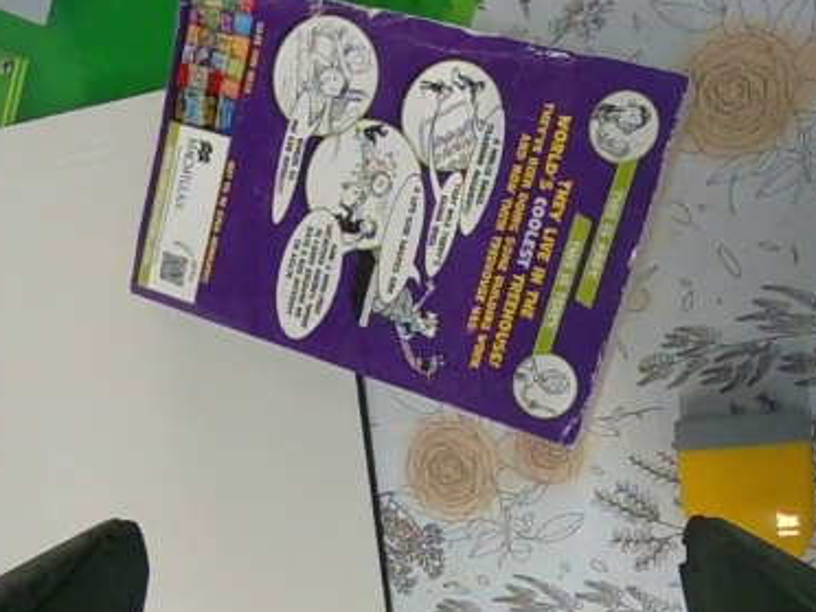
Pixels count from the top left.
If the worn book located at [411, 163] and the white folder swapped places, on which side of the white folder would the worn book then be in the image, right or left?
left

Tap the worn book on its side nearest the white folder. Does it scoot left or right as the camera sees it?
right

